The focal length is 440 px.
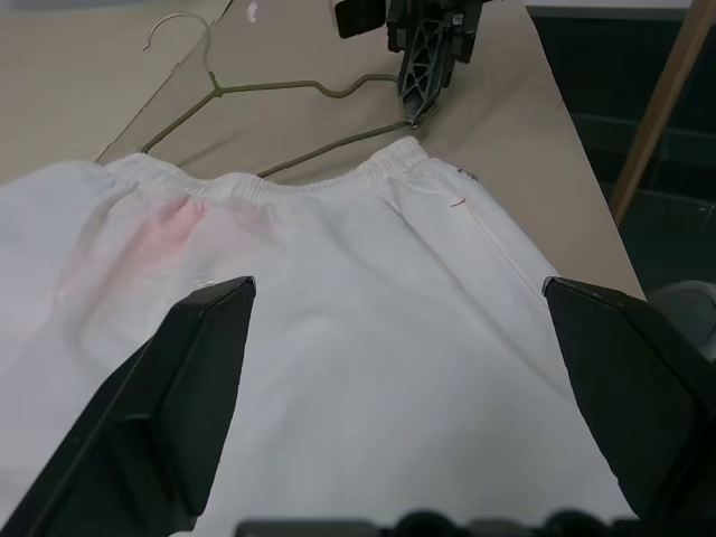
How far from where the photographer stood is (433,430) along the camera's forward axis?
0.587 ft

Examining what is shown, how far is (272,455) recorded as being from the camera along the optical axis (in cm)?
18.0

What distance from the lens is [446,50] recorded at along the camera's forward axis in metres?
0.315

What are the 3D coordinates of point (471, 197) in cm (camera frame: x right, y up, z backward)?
(6.6, 4.2, -25.8)

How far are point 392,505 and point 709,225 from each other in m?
1.202

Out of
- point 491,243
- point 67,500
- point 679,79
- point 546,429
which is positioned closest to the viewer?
point 67,500

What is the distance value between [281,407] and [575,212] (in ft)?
0.679

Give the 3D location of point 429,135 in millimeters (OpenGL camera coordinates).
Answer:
(55, 103, -340)

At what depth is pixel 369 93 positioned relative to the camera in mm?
394

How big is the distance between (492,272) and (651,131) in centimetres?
75.3

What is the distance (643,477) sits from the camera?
7.0 cm

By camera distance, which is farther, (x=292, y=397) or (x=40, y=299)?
(x=40, y=299)

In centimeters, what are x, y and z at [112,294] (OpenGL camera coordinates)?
(-14.0, -1.5, -25.1)

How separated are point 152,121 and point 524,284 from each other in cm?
37.0

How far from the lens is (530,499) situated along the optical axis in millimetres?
157

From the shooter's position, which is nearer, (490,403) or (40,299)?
(490,403)

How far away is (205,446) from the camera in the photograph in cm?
7.4

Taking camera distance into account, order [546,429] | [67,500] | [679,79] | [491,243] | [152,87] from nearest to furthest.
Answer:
1. [67,500]
2. [546,429]
3. [491,243]
4. [152,87]
5. [679,79]

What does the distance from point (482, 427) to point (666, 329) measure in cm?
11.8

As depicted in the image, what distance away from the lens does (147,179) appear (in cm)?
30.5

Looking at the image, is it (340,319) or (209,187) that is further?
(209,187)

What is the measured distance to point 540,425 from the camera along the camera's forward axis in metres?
0.175

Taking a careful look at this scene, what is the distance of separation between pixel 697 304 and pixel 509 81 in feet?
0.776
